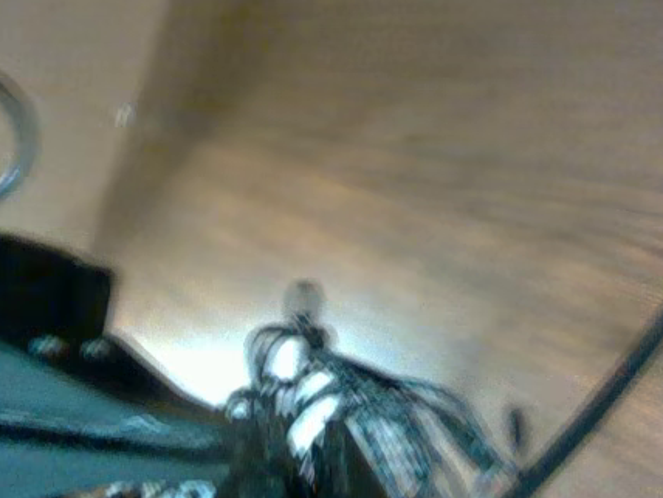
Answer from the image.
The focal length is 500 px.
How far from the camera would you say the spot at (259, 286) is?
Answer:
50.4 centimeters
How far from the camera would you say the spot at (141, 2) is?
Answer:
78.0 centimeters
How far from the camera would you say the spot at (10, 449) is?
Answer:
12.8 centimeters
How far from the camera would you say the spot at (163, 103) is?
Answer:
72.3 centimeters
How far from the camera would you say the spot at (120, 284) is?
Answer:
70.0 centimeters
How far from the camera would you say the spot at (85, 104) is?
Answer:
76.8 centimeters
